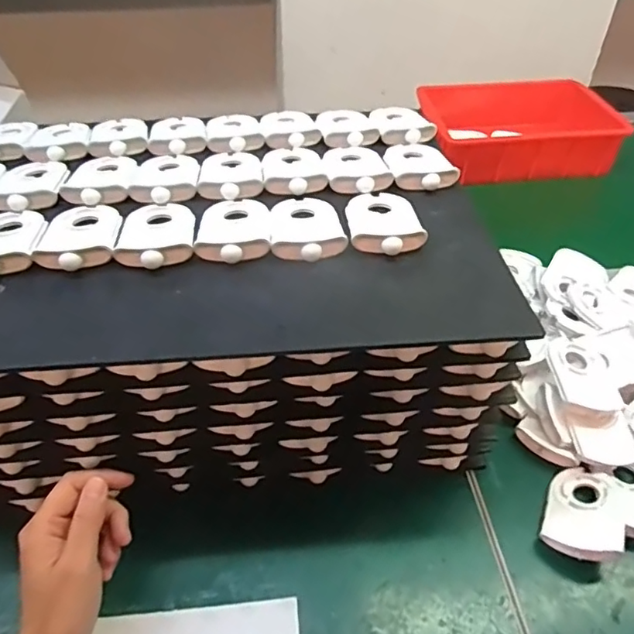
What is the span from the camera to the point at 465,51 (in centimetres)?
132.9

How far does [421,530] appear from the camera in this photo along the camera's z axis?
47.8 centimetres

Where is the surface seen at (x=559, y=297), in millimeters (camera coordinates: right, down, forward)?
(263, -22, 597)

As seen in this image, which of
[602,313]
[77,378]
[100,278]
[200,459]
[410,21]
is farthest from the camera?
[410,21]

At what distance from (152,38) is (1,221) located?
161.8 cm

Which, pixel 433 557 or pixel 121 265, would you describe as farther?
pixel 433 557

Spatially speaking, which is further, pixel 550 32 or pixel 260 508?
pixel 550 32

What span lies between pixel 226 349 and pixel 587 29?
1348 mm

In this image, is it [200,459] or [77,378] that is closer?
[77,378]

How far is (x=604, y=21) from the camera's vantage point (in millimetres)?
1254

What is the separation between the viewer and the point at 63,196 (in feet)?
1.565

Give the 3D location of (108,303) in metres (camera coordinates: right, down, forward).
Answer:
(-0.147, -0.010, 0.385)

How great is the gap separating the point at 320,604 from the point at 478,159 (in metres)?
0.655

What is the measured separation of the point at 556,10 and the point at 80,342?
53.29 inches

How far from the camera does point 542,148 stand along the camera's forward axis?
2.702 ft

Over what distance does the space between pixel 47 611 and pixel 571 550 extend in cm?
38.3

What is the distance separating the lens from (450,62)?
1.350 m

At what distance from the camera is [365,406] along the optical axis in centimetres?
42.4

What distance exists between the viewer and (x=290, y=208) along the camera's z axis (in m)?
0.466

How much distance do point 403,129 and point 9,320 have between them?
0.405 meters

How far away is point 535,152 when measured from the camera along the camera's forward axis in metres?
0.830

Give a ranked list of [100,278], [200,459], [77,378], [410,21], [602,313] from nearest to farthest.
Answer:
[77,378] < [100,278] < [200,459] < [602,313] < [410,21]

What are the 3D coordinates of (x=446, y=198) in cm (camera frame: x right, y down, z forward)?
(11.7, -10.8, 49.3)
